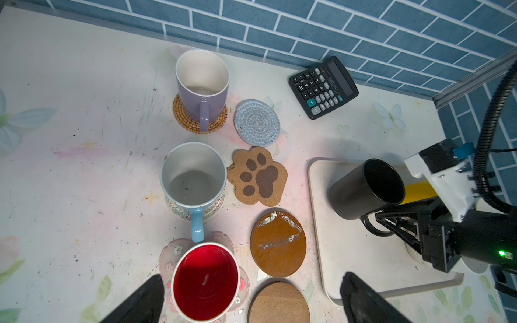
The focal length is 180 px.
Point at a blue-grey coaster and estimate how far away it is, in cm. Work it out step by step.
Pixel: (257, 123)
Opposite edges: (239, 102), (273, 143)
Size in the image = sqrt((273 - 239)**2 + (143 - 102)**2) = 53 px
Actual size ~ 11.2 cm
Distance from the camera = focal length * actual size / size in the image = 180 * 11.2 / 53 = 38.0 cm
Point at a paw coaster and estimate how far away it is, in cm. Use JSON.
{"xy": [258, 176], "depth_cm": 36.8}
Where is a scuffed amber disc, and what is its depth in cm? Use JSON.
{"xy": [278, 244], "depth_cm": 33.6}
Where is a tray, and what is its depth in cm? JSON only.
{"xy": [361, 260], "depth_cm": 38.4}
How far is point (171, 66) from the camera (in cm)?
38.8
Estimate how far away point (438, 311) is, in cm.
40.6
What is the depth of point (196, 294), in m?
0.280
